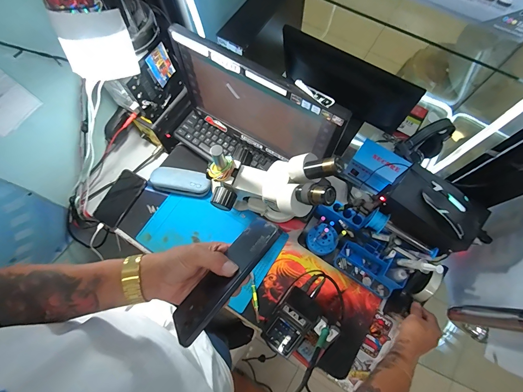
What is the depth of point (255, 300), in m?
0.698
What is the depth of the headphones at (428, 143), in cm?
93.2
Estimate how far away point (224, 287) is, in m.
0.334
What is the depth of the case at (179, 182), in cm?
79.2
